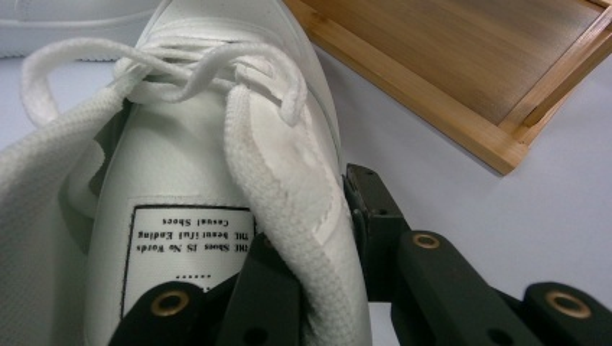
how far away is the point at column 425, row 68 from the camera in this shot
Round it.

0.22 meters.

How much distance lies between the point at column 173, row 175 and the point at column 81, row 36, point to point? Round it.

0.18 meters.

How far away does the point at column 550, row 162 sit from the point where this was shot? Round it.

0.19 meters.

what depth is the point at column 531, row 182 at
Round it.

0.18 meters.

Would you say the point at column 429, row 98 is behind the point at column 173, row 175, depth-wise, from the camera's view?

Yes.

